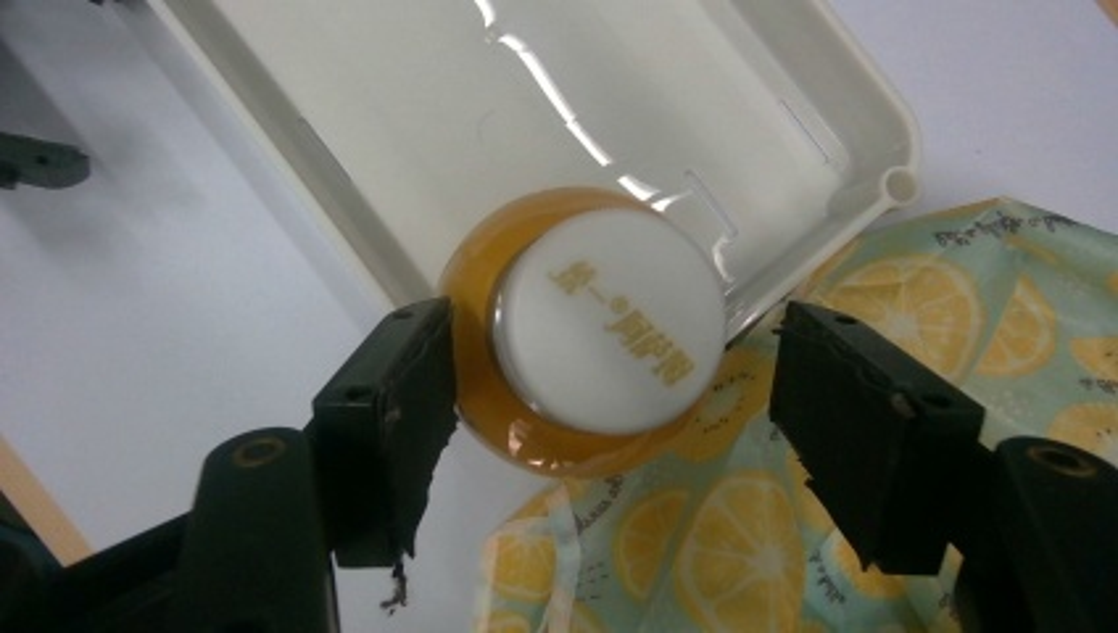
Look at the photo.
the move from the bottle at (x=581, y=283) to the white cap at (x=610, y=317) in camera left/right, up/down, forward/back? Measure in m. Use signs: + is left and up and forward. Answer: [-0.005, -0.006, 0.000]
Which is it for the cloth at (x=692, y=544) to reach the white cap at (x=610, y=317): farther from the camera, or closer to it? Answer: closer
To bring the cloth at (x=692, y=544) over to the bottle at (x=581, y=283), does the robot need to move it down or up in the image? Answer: up
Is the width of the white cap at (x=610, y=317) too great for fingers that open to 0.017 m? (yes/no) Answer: yes
